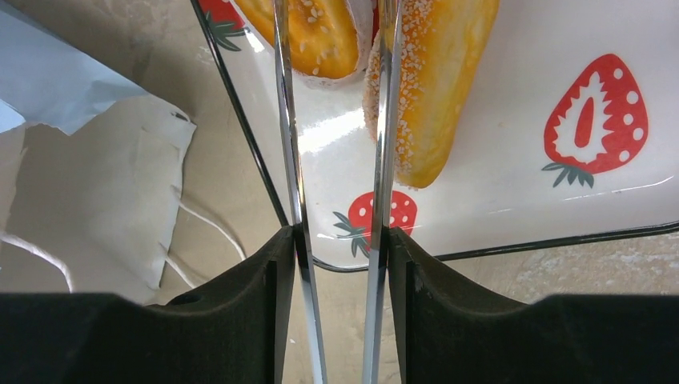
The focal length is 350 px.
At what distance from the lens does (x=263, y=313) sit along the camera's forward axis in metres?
0.084

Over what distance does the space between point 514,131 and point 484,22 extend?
2.83 inches

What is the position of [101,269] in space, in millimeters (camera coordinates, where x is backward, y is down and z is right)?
(-410, 87, -294)

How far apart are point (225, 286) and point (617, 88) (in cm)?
20.2

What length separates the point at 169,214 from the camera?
1.085 feet

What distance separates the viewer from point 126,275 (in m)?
0.394

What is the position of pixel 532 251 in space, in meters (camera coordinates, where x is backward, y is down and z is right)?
(-0.218, 0.035, 0.118)

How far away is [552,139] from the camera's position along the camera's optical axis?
189mm

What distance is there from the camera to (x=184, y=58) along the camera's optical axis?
26.4 centimetres

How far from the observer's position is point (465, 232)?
8.77 inches

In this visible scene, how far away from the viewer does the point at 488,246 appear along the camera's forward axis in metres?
0.212

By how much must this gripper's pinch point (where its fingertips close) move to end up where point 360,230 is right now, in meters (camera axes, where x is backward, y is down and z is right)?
(-0.105, 0.009, 0.012)

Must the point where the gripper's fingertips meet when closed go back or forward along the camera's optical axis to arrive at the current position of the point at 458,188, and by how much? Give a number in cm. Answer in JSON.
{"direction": "forward", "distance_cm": 6.8}

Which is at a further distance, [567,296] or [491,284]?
[491,284]

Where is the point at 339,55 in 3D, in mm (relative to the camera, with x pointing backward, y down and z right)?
(-186, -76, -4)

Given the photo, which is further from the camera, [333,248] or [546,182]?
[333,248]

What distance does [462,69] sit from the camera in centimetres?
14.9

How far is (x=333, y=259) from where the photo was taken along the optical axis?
25.9cm

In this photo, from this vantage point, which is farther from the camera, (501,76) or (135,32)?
(135,32)

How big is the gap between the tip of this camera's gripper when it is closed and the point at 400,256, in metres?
0.044

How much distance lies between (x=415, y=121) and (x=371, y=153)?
78mm

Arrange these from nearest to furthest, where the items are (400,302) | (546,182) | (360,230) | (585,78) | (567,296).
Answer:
(567,296) < (400,302) < (585,78) < (546,182) < (360,230)

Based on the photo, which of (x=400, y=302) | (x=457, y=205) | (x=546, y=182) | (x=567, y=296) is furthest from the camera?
(x=457, y=205)

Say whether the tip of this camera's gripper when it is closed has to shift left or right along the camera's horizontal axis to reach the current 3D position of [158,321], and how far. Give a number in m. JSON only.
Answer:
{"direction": "left", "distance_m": 0.022}

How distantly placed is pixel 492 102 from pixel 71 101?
25.0 cm

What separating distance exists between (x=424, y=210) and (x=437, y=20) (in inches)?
4.85

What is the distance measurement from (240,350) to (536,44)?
196mm
